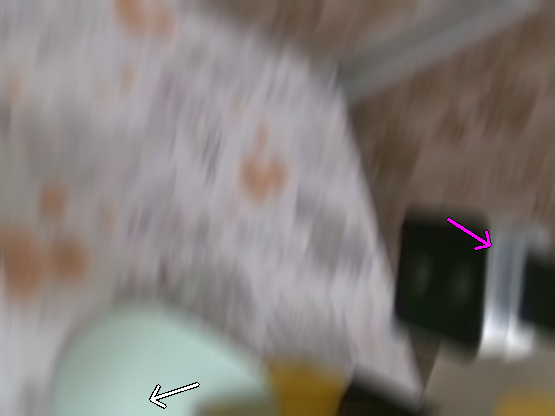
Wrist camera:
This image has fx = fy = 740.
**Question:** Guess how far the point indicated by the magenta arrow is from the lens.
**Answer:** 21.8 cm

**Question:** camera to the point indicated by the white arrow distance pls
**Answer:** 17.4 cm

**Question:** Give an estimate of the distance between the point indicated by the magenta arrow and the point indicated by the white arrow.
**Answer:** 10.5 cm

